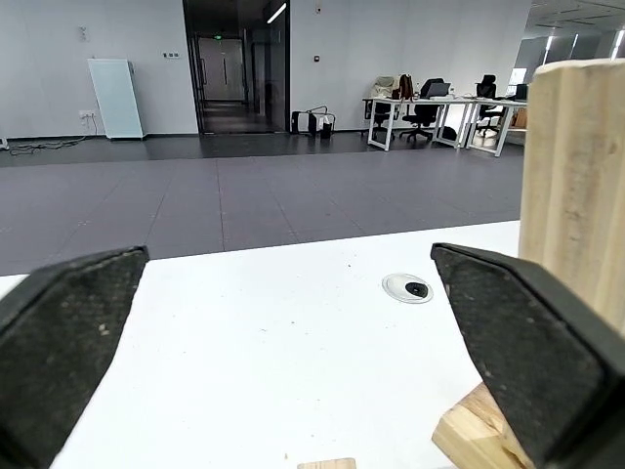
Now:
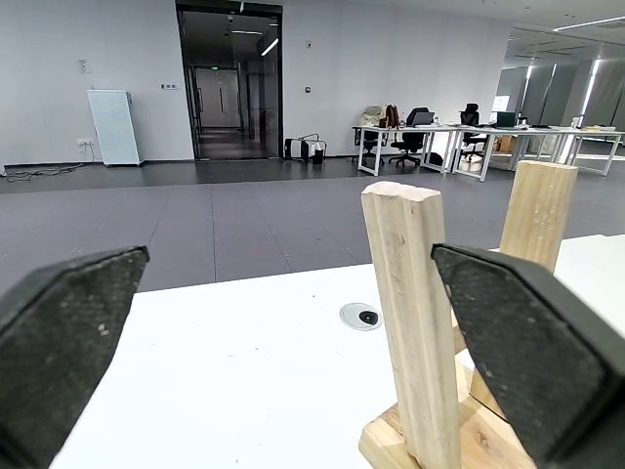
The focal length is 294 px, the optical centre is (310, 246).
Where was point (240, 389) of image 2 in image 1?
[281, 367]
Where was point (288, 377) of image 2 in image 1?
[335, 355]
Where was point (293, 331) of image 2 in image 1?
[332, 303]
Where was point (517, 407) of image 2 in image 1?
on the gripper
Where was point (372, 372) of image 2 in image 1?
[433, 351]
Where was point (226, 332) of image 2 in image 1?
[255, 303]
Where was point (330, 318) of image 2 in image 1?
[372, 289]
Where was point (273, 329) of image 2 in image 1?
[309, 301]
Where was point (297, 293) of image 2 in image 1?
[330, 262]
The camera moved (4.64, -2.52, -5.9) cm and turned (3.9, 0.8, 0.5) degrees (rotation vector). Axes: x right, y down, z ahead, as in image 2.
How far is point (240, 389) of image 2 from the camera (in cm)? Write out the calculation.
In image 1: (281, 367)
Lens distortion: small
Without the rotation = (281, 367) rotated by (-3.9, -0.8, -0.5) degrees = (277, 392)
Disparity in x = 277 − 240 = 37 px
Pixels from centre = 277 − 310 = -33 px
Depth = (focal length × move right − pixels from centre × move ahead) / disparity = (294 × 4.64 − (-33) × (-5.9)) / 37 = (1364.16 − 194.7) / 37 = 1169.46 / 37 = 31.6 cm
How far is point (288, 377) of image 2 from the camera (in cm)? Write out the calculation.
In image 1: (335, 355)
Lens distortion: small
Without the rotation = (335, 355) rotated by (-3.9, -0.8, -0.5) degrees = (333, 378)
Disparity in x = 333 − 288 = 45 px
Pixels from centre = 333 − 310 = 23 px
Depth = (focal length × move right − pixels from centre × move ahead) / disparity = (294 × 4.64 − 23 × (-5.9)) / 45 = (1364.16 − (-135.7)) / 45 = 1499.86 / 45 = 33.3 cm
